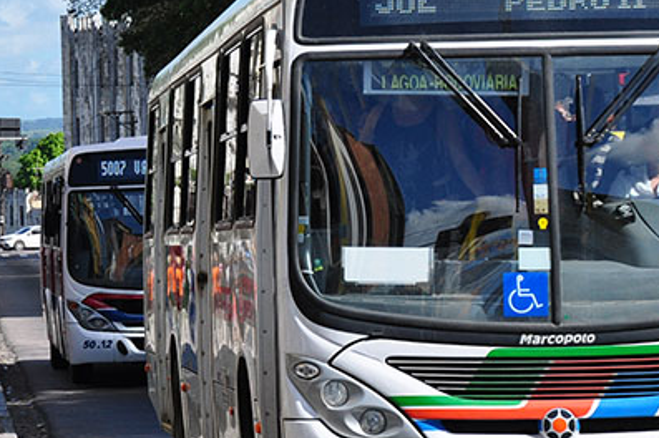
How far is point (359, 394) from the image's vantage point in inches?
380

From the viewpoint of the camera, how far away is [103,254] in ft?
93.8

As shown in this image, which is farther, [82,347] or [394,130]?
[82,347]

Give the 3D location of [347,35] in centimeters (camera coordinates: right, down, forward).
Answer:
(8, -84, 1012)

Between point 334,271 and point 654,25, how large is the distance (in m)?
1.89

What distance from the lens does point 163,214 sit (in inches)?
628

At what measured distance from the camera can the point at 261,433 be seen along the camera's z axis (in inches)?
413

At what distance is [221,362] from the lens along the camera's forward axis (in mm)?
12105

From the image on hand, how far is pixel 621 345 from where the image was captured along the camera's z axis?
966 cm

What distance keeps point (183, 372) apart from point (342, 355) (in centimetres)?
474

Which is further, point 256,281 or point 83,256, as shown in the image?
point 83,256

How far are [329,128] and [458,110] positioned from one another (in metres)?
0.59

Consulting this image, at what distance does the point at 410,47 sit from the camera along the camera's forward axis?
10065 mm

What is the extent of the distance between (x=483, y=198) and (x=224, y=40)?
9.69 ft

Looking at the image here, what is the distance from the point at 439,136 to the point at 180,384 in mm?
5110

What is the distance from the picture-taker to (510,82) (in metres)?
10.1

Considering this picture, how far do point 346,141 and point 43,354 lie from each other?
2760 cm

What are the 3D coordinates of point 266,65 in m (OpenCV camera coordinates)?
(-0.30, -0.74, 10.61)

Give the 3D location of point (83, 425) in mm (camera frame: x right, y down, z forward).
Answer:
(-2532, 2132, 22603)

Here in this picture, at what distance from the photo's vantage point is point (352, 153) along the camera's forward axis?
9989 millimetres

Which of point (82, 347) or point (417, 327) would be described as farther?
point (82, 347)
